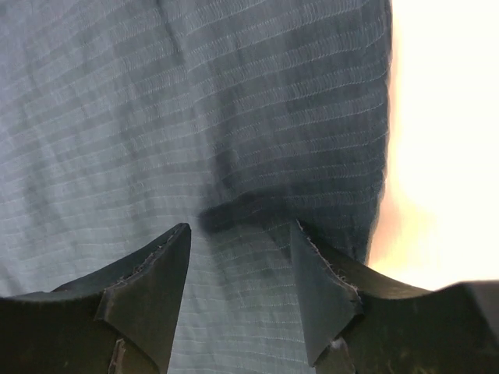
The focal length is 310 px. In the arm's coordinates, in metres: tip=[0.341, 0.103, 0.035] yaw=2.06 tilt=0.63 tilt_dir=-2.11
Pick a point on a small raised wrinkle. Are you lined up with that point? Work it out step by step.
Small raised wrinkle: pixel (235, 213)
Going straight down, the gripper lands at: (241, 227)
Offset right in the image ≈ -0.003 m
Offset up in the image ≈ 0.007 m
Image right, in the arm's axes = (cos(yaw), sin(yaw)) = (cos(2.06), sin(2.06)) = (-0.470, 0.883)
Image up, in the arm's axes = (-sin(yaw), cos(yaw)) = (-0.883, -0.470)
Move = offset right × image right + offset up × image up = -0.003 × (-0.470, 0.883) + 0.007 × (-0.883, -0.470) = (-0.005, -0.006) m
New position = tip + move = (0.341, 0.103) + (-0.005, -0.006) = (0.336, 0.097) m
Distance to move = √((-0.005)² + (-0.006)²) = 0.008 m
Lined up (within 0.02 m)? 0.008 < 0.02, so yes
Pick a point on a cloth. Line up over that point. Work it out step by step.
Cloth: pixel (157, 117)
Going straight down, the gripper lands at: (241, 227)
Offset right in the image ≈ -0.044 m
Offset up in the image ≈ 0.052 m
Image right, in the arm's axes = (cos(yaw), sin(yaw)) = (cos(2.06), sin(2.06)) = (-0.470, 0.883)
Image up, in the arm's axes = (-sin(yaw), cos(yaw)) = (-0.883, -0.470)
Move = offset right × image right + offset up × image up = -0.044 × (-0.470, 0.883) + 0.052 × (-0.883, -0.470) = (-0.025, -0.063) m
New position = tip + move = (0.341, 0.103) + (-0.025, -0.063) = (0.316, 0.040) m
Distance to move = √((-0.025)² + (-0.063)²) = 0.068 m
Lined up already (within 0.02 m)? 0.068 ≥ 0.02, so no
